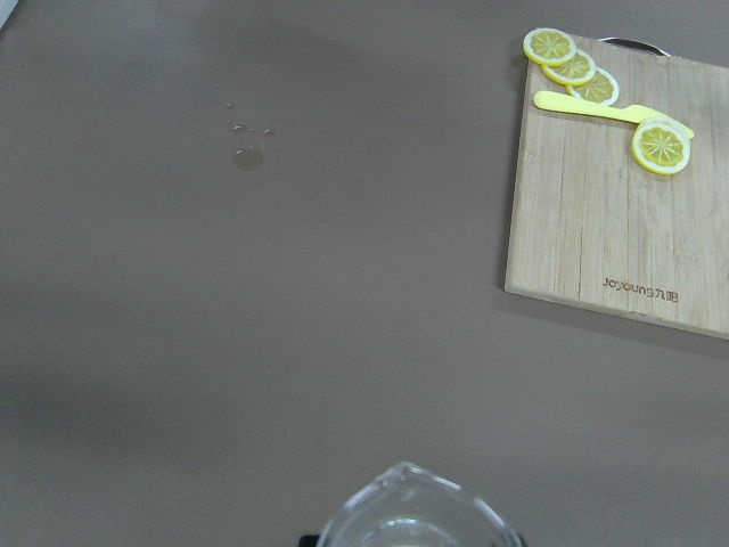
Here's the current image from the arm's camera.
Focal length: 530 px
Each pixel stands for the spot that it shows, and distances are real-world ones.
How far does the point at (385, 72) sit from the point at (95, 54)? ~31.2 cm
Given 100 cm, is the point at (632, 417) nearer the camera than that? Yep
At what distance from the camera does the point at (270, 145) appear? ~53.2 cm
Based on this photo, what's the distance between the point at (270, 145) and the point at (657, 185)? ~39.0 cm
